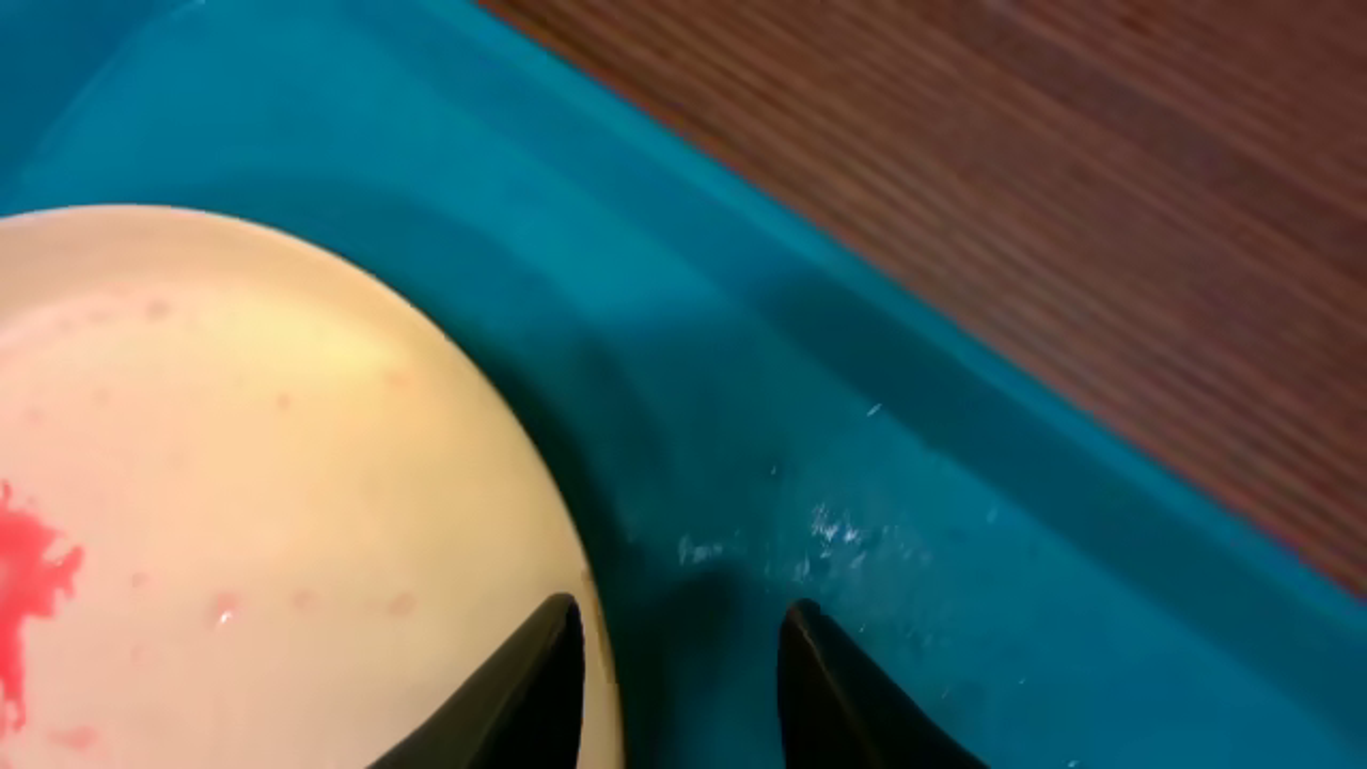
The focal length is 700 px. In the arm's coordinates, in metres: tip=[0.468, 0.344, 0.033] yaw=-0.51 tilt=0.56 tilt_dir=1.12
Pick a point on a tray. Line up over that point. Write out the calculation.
Tray: pixel (857, 532)
Going straight down, the gripper lands at: (684, 592)
Offset right in the picture ≈ 0.033 m
Offset up in the picture ≈ 0.011 m
Picture right, in the arm's axes = (cos(yaw), sin(yaw)) = (cos(-0.51), sin(-0.51)) = (0.873, -0.488)
Picture up, in the arm's axes = (-sin(yaw), cos(yaw)) = (0.488, 0.873)
Move = offset right · picture right + offset up · picture up = 0.033 · (0.873, -0.488) + 0.011 · (0.488, 0.873) = (0.034, -0.007) m
Target = tip + move = (0.468, 0.344) + (0.034, -0.007) = (0.502, 0.337) m
Length of the move = √(0.034² + (-0.007)²) = 0.035 m
Lined up to begin with (within 0.02 m)? 0.035 ≥ 0.02, so no
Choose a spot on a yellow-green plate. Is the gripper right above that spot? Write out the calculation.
Yellow-green plate: pixel (214, 428)
Going straight down, the gripper lands at: (684, 592)
Offset right in the picture ≈ -0.095 m
Offset up in the picture ≈ 0.031 m
Picture right, in the arm's axes = (cos(yaw), sin(yaw)) = (cos(-0.51), sin(-0.51)) = (0.873, -0.488)
Picture up, in the arm's axes = (-sin(yaw), cos(yaw)) = (0.488, 0.873)
Move = offset right · picture right + offset up · picture up = -0.095 · (0.873, -0.488) + 0.031 · (0.488, 0.873) = (-0.068, 0.073) m
Target = tip + move = (0.468, 0.344) + (-0.068, 0.073) = (0.400, 0.417) m
Length of the move = √((-0.068)² + 0.073²) = 0.100 m
Lined up (within 0.02 m)? 0.100 ≥ 0.02, so no
